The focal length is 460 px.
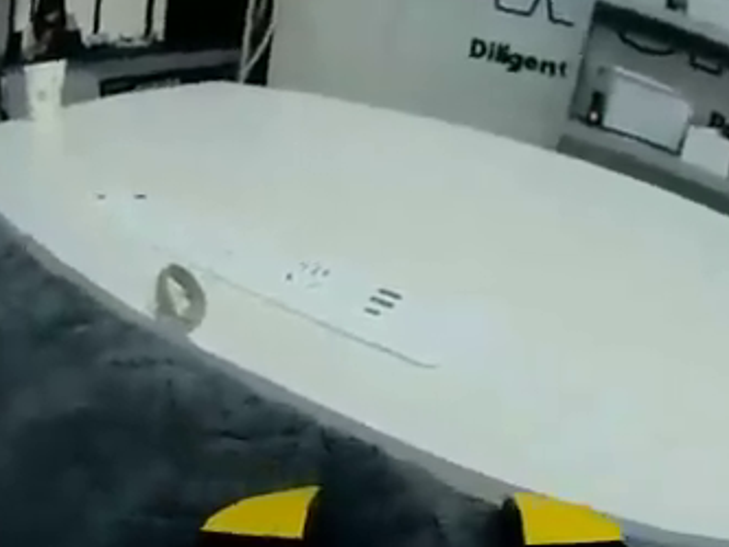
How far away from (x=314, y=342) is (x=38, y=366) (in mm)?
117

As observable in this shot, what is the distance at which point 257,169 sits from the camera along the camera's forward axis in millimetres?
394

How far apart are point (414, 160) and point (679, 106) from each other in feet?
5.620

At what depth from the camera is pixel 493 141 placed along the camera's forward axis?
2.253 feet

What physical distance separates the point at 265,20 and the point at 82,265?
8.313 feet

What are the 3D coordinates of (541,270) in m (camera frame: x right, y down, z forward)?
(0.116, -0.002, 0.289)

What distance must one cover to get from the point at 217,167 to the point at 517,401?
1.061 ft

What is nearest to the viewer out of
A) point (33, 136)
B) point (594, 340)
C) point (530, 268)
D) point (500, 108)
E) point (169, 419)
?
point (169, 419)

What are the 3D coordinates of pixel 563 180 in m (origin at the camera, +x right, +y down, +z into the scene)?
(0.248, -0.118, 0.534)

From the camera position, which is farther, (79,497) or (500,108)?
(500,108)

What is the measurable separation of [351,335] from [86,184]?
277 millimetres

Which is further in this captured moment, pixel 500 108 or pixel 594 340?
pixel 500 108

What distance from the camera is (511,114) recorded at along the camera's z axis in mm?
2239

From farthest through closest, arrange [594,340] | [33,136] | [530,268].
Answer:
[33,136], [530,268], [594,340]

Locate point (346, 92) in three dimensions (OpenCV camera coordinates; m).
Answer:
(-0.113, -1.047, 2.548)

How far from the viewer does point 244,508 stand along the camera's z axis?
0.096 m

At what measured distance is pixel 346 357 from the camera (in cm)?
19.1

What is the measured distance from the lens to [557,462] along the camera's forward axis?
0.487ft

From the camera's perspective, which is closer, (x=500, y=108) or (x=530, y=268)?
(x=530, y=268)

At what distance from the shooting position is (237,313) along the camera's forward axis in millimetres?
208

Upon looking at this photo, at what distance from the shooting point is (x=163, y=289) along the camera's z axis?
0.198m

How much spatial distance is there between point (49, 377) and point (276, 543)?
4.46 inches

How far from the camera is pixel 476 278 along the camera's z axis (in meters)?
0.265
